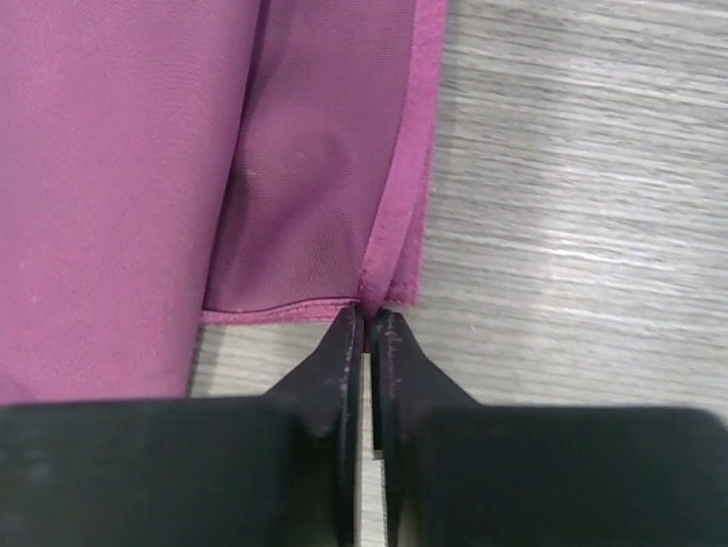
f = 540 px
Looking at this photo, what's the depth of point (544, 233), in centimeters?
around 14.6 cm
30 cm — is point (93, 277) closer than that to the camera? (Y/N)
Y
Compute the depth of point (506, 75) in camera coordinates. I need it in centimeters.
around 13.5 cm
Let me know the depth of point (453, 14). I need it in centimeters.
around 13.2 cm
Can you measure point (544, 233) to point (93, 277), in centimeters?
around 13.3 cm
For this image, determine the depth of point (619, 48). I need it in centimeters.
around 13.1 cm
how far away is point (2, 72) from the camera in this shot
I need it in centimeters.
around 14.8 cm
